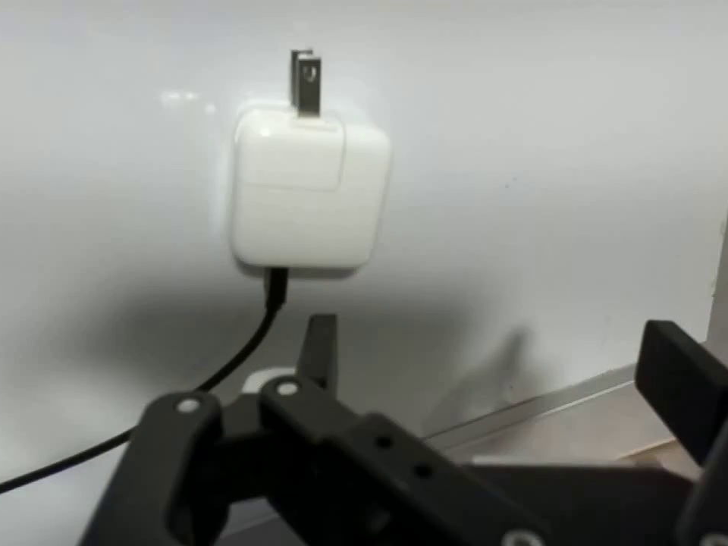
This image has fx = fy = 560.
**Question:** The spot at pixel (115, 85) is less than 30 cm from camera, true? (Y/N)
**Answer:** Y

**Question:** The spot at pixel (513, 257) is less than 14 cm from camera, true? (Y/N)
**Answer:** N

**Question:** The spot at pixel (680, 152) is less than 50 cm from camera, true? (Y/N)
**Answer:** Y

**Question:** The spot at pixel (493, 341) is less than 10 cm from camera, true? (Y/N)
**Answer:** N

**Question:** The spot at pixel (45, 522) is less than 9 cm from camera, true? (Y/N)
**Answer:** N

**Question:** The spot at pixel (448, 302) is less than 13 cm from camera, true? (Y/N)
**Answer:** N

